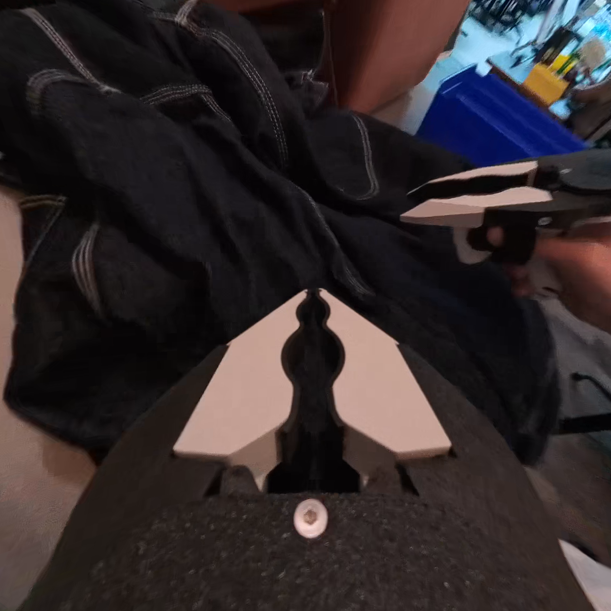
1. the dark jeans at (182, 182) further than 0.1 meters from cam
yes
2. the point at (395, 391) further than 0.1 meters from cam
no
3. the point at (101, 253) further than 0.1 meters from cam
yes
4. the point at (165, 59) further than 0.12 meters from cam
yes
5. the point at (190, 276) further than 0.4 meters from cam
no
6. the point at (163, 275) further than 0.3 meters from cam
no
